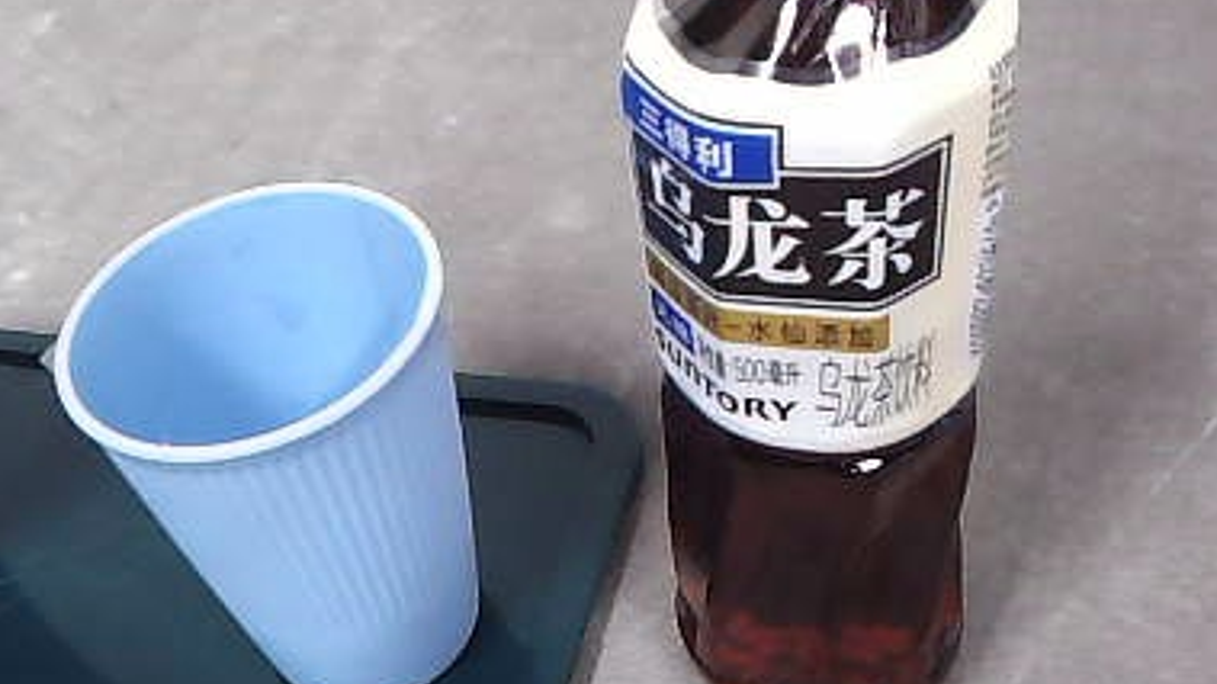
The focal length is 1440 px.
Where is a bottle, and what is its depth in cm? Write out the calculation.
Position in the image: (817, 62)
Opposite edges: (641, 213), (993, 240)
Apparent size = √((993 − 641)² + (240 − 213)²) = 353 px
Actual size ≈ 5.5 cm
Distance from the camera = focal length × actual size / apparent size = 1440 × 5.5 / 353 = 22.4 cm
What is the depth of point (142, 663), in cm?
37.0
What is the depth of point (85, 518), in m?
0.408
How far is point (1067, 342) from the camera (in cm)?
38.2
